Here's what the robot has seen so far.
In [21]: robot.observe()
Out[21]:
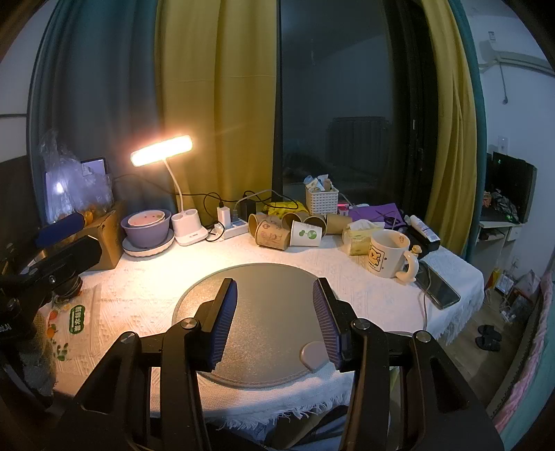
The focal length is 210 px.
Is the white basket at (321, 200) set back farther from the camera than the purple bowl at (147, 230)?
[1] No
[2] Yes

2

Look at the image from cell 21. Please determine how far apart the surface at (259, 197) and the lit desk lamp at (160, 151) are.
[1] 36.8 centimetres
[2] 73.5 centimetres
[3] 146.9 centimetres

1

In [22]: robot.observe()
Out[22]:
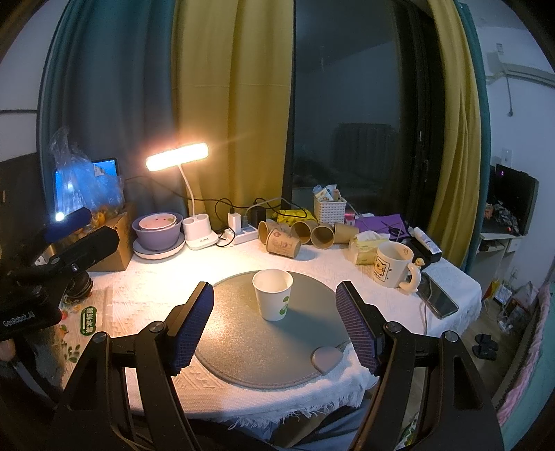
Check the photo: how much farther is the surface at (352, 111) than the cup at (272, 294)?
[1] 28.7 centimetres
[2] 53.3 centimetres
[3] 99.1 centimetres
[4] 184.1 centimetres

2

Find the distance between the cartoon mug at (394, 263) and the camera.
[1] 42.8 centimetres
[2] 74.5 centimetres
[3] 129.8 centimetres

1

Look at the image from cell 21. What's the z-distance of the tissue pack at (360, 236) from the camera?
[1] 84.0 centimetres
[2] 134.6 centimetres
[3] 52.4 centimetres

3

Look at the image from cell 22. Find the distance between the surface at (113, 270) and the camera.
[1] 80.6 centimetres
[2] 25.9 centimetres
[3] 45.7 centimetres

3

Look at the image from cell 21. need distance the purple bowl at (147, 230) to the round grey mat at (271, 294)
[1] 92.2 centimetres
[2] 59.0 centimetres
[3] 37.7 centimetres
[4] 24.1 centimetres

3

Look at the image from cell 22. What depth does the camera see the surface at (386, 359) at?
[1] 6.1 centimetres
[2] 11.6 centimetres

1

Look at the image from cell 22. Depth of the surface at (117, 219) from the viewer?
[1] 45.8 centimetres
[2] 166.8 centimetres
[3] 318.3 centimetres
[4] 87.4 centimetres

1

